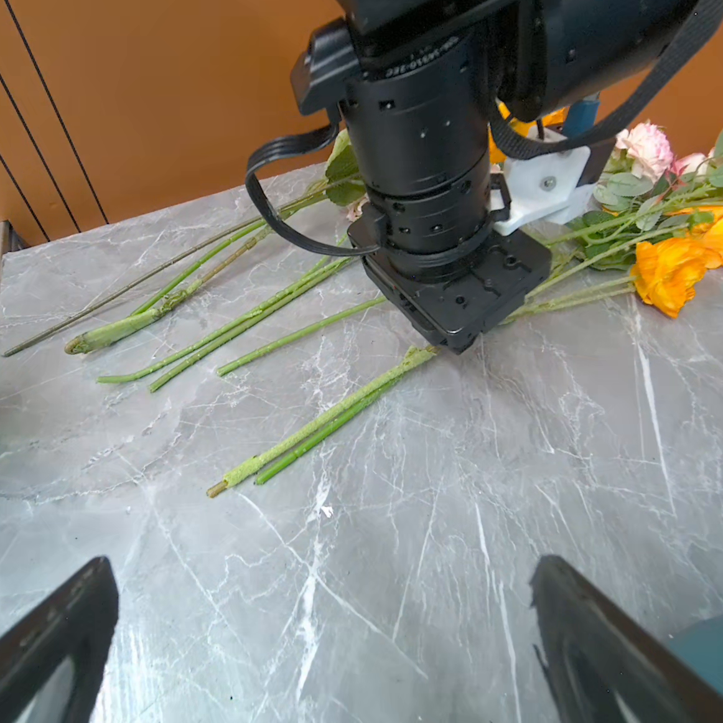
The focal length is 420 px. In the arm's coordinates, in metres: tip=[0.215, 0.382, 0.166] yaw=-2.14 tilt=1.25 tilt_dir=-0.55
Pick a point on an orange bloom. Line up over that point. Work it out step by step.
Orange bloom: pixel (672, 265)
Where the gripper would land: (335, 684)
Offset right in the picture: about 0.275 m
Offset up in the picture: about 0.236 m
Picture right, in the arm's axes = (cos(yaw), sin(yaw)) = (cos(-2.14), sin(-2.14)) = (-0.539, -0.842)
Picture up, in the arm's axes = (-sin(yaw), cos(yaw)) = (0.842, -0.539)
Move = offset right * picture right + offset up * picture up = 0.275 * (-0.539, -0.842) + 0.236 * (0.842, -0.539) = (0.050, -0.359) m
Goal = tip + move = (0.215, 0.382) + (0.050, -0.359) = (0.265, 0.023) m
Length of the move = sqrt(0.050^2 + (-0.359)^2) = 0.362 m
Lined up already (within 0.02 m)? 0.362 >= 0.02, so no
